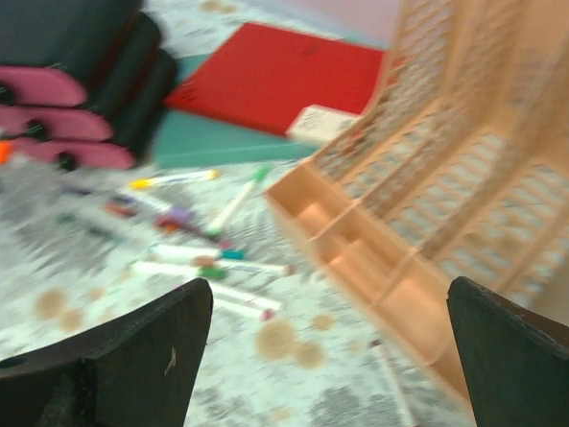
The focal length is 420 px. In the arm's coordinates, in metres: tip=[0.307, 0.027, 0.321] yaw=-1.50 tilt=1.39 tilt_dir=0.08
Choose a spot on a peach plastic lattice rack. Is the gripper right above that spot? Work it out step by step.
Peach plastic lattice rack: at (547, 98)
Going straight down, the gripper lands at: (361, 404)
Gap right in the picture ≈ 0.228 m
Gap up in the picture ≈ 0.310 m
Picture right, in the arm's axes = (cos(yaw), sin(yaw)) = (cos(-1.50), sin(-1.50)) = (0.071, -0.997)
Picture up, in the arm's axes = (-sin(yaw), cos(yaw)) = (0.997, 0.071)
Move = gap right × picture right + gap up × picture up = 0.228 × (0.071, -0.997) + 0.310 × (0.997, 0.071) = (0.325, -0.205) m
Goal = tip + move = (0.307, 0.027) + (0.325, -0.205) = (0.632, -0.178) m
Length of the move = √(0.325² + (-0.205)²) = 0.384 m
Lined up (within 0.02 m)? 0.384 ≥ 0.02, so no
